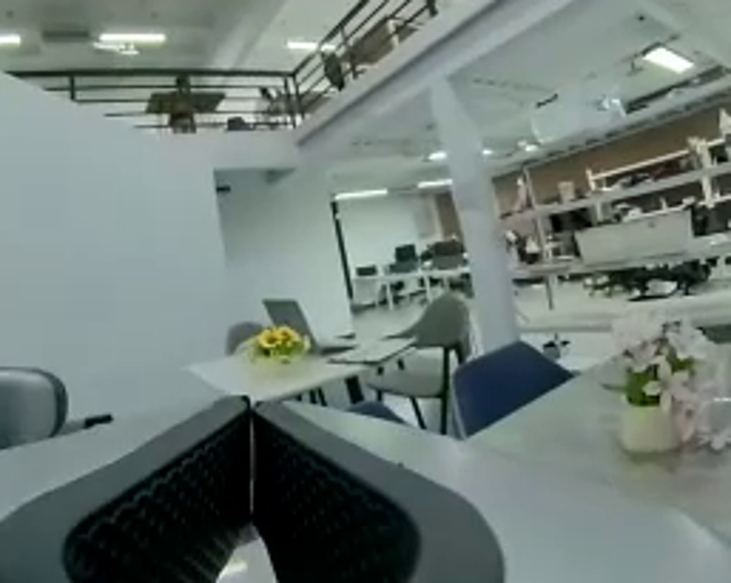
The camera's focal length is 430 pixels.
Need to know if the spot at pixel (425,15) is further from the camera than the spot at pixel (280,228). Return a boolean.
False
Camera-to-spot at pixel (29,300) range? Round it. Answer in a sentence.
The distance from the camera to the spot at pixel (29,300) is 1.9 meters.
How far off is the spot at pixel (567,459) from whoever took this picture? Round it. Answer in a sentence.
The spot at pixel (567,459) appears at a camera distance of 0.7 meters.
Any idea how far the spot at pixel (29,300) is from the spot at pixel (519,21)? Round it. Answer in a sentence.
The Euclidean distance from the spot at pixel (29,300) to the spot at pixel (519,21) measures 3.6 meters.
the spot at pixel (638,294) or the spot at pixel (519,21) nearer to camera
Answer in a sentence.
Of the spot at pixel (638,294) and the spot at pixel (519,21), the one in front from the camera's view is the spot at pixel (519,21).
